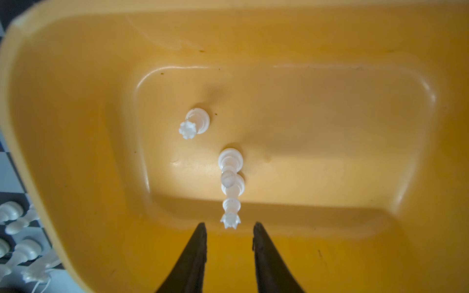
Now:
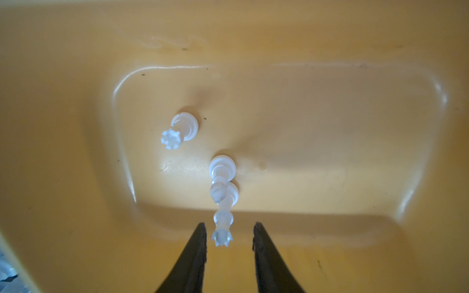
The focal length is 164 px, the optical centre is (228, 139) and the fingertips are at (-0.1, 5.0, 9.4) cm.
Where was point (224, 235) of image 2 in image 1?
[232, 218]
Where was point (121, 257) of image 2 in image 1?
[135, 241]
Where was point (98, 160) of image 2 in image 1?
[118, 150]
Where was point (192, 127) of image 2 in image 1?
[204, 121]
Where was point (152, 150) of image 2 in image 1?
[166, 143]
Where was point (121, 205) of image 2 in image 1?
[135, 194]
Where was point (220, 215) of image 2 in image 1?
[229, 201]
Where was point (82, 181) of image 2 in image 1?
[105, 168]
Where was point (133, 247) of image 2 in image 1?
[146, 234]
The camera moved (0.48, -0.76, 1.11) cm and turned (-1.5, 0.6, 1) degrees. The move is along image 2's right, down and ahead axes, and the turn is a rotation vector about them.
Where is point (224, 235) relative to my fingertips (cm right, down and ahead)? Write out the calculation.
Match in image 1: (232, 218)
Lens distortion: small
With the camera's turn undone = (232, 218) rotated by (1.5, -0.6, -1) degrees = (232, 213)
Parallax in y = 213 - 235 = -22 px
Pixels from centre = 213 - 139 = 74 px
Depth = (focal length × move down - pixels from centre × move ahead) / parallax = (164 × (-0.76) - 74 × 1.11) / (-22) = (-124.64 - 82.14) / (-22) = -206.78 / (-22) = 9.4 cm
Right of the camera ≈ -0.2 cm
Down from the camera ≈ 5.2 cm
From the fingertips = (right, down, depth) - fingertips = (-0.2, 5.2, 9.4) - (-0.1, 5.0, 9.4) = (-0.1, 0.2, 0.0) cm
Between the fingers? yes
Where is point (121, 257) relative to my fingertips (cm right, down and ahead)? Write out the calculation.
Match in image 1: (135, 241)
Lens distortion: small
With the camera's turn undone = (135, 241) rotated by (1.5, -0.6, -1) degrees = (136, 237)
Parallax in y = 237 - 257 = -20 px
Pixels from centre = 237 - 139 = 98 px
Depth = (focal length × move down - pixels from centre × move ahead) / parallax = (164 × (-0.76) - 98 × 1.11) / (-20) = (-124.64 - 108.78) / (-20) = -233.42 / (-20) = 11.7 cm
Right of the camera ≈ -7.7 cm
Down from the camera ≈ 7.9 cm
From the fingertips = (right, down, depth) - fingertips = (-7.7, 7.9, 11.7) - (-0.1, 5.0, 9.4) = (-7.6, 2.9, 2.3) cm
Between the fingers? no
